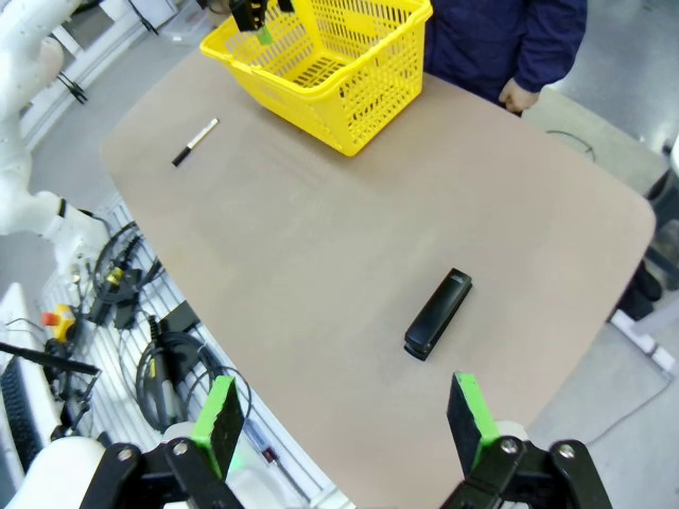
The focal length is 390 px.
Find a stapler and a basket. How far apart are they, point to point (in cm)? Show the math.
Stapler: pixel (437, 313), depth ~ 43.9 cm
Basket: pixel (361, 74), depth ~ 48.1 cm
Offset across the image ~ 32.6 cm
Depth offset = 48.1 - 43.9 = 4.2 cm
Distance = sqrt(offset across the image**2 + depth offset**2) = sqrt(32.6**2 + 4.2**2) = 32.9 cm
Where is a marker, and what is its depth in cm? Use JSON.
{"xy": [196, 141], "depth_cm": 83.2}
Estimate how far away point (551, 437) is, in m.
0.950
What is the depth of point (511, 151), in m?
0.516
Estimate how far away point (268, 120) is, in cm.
76.4
